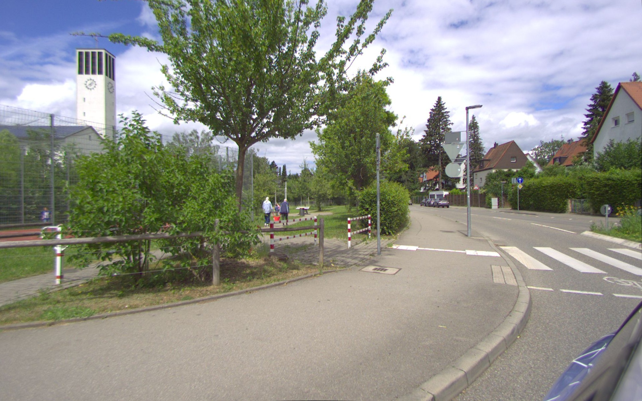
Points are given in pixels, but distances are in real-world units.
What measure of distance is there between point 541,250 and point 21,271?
42.5ft

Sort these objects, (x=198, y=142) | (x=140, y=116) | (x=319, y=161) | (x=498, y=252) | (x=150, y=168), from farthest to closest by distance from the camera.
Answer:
(x=198, y=142)
(x=319, y=161)
(x=498, y=252)
(x=150, y=168)
(x=140, y=116)

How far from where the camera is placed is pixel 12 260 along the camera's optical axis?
7798mm

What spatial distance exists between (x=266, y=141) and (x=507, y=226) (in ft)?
47.4

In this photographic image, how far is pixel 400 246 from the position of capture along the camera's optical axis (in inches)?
416

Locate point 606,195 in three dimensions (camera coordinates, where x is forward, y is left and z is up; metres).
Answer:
(24.52, -21.38, 0.09)

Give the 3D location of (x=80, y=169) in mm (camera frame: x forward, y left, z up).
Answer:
(4530, 3229, 357)

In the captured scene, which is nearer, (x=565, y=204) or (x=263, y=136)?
(x=263, y=136)

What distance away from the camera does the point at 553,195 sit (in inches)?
1206

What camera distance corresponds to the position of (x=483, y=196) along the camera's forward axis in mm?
46833

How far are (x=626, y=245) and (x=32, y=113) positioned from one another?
71.6 feet

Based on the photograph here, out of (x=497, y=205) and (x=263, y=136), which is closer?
(x=263, y=136)

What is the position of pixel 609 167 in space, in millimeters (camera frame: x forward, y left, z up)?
(29523, -26046, 2458)

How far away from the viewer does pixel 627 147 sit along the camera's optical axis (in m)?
31.5

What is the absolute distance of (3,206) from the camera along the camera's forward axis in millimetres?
21176

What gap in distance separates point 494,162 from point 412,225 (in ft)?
180

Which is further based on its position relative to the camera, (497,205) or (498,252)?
(497,205)

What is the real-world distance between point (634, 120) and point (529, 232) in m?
26.8

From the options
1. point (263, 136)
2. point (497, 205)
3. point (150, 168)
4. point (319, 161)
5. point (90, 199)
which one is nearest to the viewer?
point (90, 199)

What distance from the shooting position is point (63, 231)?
446 cm

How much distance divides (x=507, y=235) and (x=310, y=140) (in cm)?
923

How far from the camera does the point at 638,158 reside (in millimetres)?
27136

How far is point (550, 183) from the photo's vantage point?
3095cm
